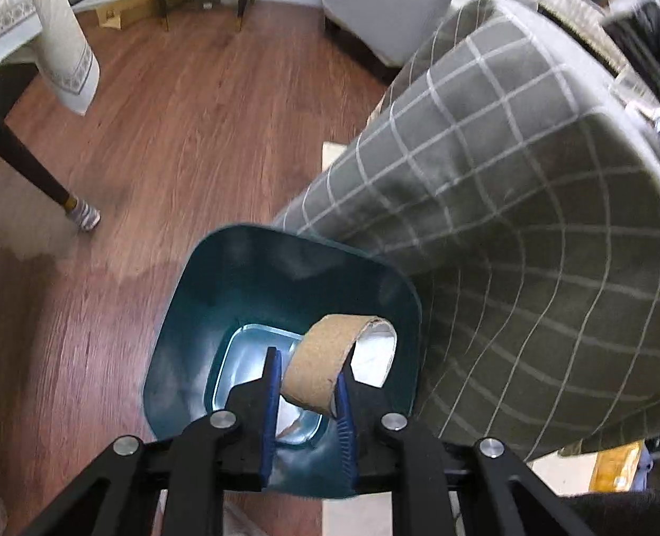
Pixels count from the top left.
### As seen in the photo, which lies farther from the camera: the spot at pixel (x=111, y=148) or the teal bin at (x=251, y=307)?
Depth comparison of the spot at pixel (x=111, y=148) and the teal bin at (x=251, y=307): the farther is the spot at pixel (x=111, y=148).

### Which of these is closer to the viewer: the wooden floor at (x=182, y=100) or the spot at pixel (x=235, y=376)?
The wooden floor at (x=182, y=100) and the spot at pixel (x=235, y=376) differ in depth, and the closer of them is the spot at pixel (x=235, y=376).

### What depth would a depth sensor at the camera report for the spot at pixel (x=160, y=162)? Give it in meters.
The camera sees the spot at pixel (x=160, y=162) at a depth of 0.635 meters.

